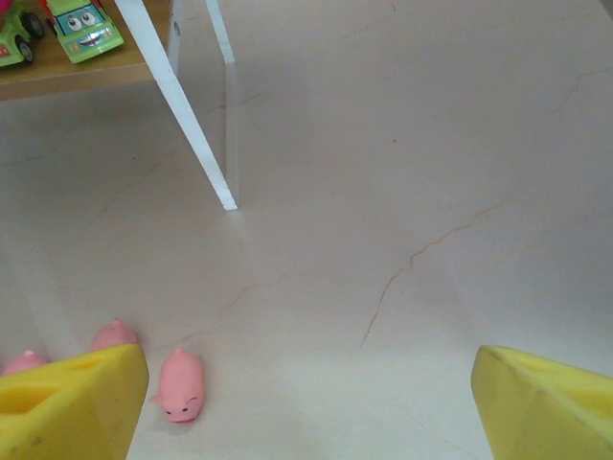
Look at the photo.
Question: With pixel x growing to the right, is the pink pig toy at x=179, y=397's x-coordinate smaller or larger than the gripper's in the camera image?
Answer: Smaller

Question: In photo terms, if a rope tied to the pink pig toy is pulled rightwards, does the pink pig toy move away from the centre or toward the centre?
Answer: Toward the centre

